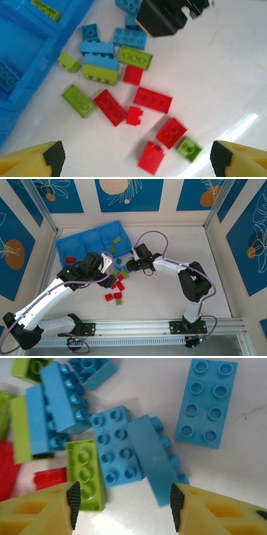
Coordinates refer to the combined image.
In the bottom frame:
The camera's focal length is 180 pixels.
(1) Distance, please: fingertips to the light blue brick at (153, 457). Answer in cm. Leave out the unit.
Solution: 3.7
